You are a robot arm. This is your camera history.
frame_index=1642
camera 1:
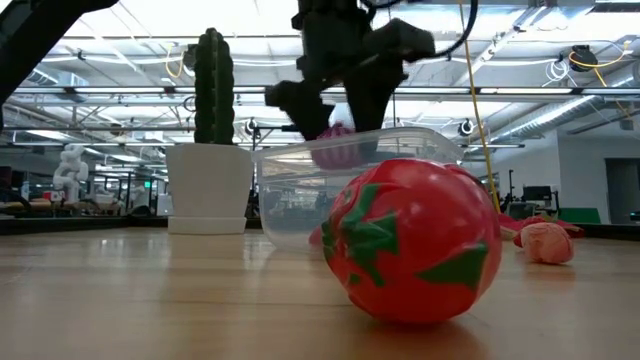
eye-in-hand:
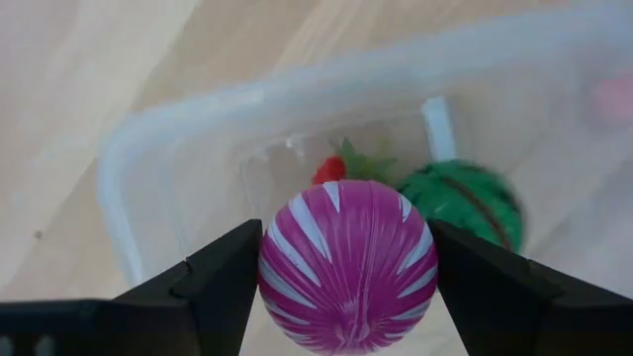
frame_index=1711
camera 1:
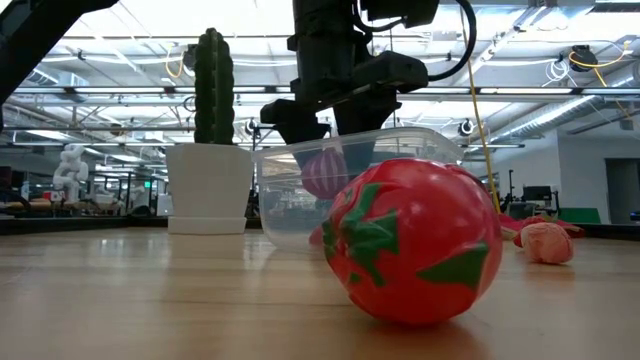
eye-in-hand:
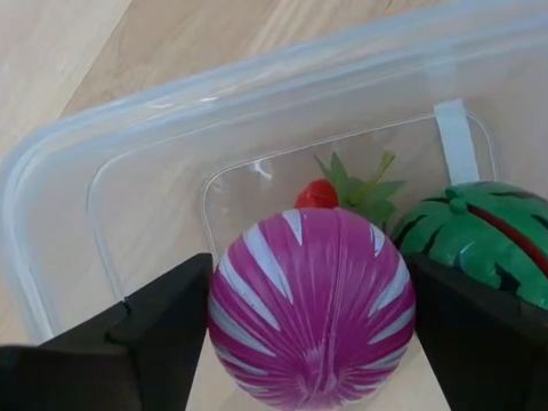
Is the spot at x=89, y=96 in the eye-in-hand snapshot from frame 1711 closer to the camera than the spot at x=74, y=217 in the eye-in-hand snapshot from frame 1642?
yep
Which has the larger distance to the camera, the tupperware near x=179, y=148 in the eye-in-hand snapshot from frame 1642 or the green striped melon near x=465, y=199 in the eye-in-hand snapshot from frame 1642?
tupperware
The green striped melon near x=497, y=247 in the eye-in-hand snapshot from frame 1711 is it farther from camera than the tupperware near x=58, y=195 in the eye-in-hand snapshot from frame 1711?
nope
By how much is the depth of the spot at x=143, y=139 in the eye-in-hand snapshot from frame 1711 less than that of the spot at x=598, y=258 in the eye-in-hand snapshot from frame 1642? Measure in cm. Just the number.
3.1
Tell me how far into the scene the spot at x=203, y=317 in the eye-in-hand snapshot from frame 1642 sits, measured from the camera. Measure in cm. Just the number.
6.3
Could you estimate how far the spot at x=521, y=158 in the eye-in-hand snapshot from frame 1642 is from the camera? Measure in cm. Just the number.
18.1
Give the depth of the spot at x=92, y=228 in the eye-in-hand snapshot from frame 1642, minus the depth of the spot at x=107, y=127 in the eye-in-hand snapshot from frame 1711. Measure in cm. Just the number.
2.9
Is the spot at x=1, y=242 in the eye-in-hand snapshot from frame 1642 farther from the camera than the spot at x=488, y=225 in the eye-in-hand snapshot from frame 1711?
yep
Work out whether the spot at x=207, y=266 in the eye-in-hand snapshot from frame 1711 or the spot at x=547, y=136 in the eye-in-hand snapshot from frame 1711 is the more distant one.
spot at x=547, y=136 in the eye-in-hand snapshot from frame 1711
